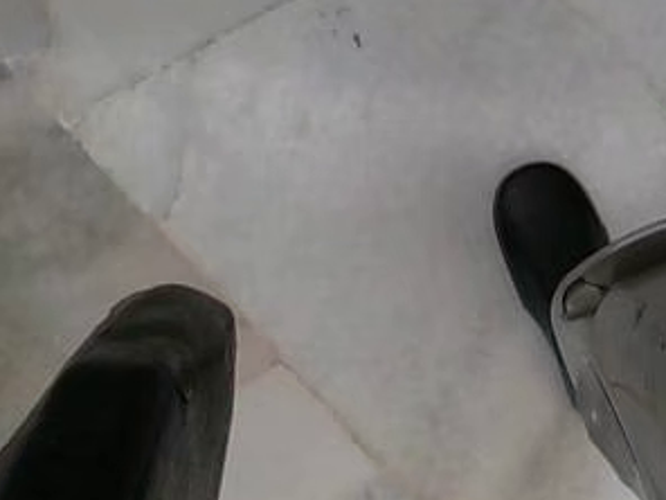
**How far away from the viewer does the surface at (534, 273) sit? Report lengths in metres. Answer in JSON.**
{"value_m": 0.601}

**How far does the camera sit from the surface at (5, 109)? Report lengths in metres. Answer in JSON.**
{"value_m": 0.673}

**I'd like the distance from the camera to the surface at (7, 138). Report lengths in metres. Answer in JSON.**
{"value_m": 0.675}

